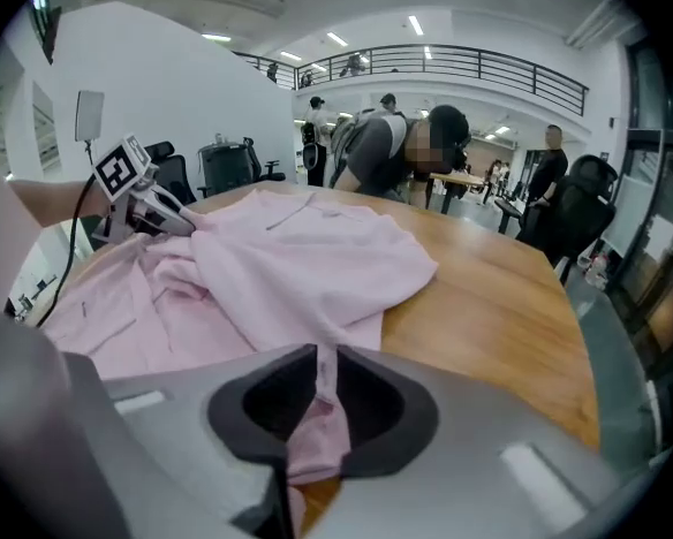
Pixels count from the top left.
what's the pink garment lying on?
the wooden table
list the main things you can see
A pink garment, a wooden table, grippers, one with a black and white marker, office chairs, several people and a railed balcony.
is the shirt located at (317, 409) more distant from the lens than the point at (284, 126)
no
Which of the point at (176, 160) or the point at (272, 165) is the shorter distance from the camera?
the point at (176, 160)
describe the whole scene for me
A pink garment is spread over a wooden table in a bright, open indoor space, with the near gripper's dark jaws around part of it and another gripper with a square marker at the left. Behind the table there are black office chairs and several people, one of them bending over. An upper level with a black railing runs along the back.
